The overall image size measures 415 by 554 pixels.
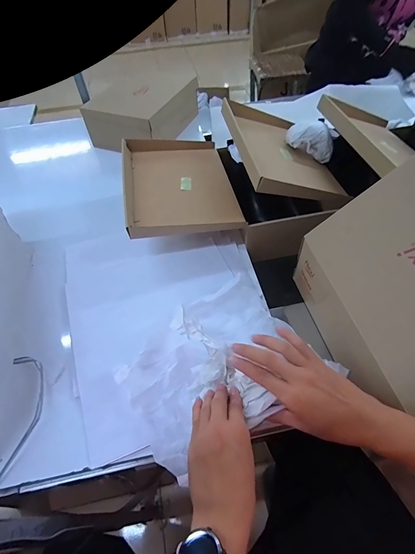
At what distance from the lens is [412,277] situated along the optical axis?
0.439 m

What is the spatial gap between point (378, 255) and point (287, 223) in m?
0.285

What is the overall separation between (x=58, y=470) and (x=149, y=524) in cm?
81.6

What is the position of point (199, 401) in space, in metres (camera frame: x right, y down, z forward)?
(-0.013, 0.192, 0.466)

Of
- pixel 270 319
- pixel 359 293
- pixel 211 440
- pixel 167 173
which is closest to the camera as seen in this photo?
pixel 211 440

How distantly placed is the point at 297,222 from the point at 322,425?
47.8 centimetres

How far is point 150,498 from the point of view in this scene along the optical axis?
110.8 cm

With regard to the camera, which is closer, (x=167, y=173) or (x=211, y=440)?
(x=211, y=440)

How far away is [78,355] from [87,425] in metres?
0.125

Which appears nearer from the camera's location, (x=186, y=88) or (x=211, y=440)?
(x=211, y=440)

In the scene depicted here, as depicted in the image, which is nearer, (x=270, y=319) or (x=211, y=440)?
(x=211, y=440)

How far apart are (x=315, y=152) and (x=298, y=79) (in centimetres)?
163.3

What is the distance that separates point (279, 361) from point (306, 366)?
0.037 m

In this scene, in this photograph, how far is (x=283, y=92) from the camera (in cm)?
220.7

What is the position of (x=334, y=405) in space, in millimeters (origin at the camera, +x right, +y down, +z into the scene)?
(161, 162, 382)

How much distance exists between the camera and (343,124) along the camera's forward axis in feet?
2.377

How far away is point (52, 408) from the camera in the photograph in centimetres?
51.9

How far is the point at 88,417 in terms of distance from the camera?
51.5 cm

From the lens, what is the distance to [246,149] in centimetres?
64.5

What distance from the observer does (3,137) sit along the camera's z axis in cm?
123.5

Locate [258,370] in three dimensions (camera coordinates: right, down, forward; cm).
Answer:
(7.2, 13.1, 42.3)

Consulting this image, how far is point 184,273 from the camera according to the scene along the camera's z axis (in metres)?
0.696

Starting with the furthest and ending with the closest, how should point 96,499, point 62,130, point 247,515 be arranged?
point 62,130 > point 96,499 > point 247,515
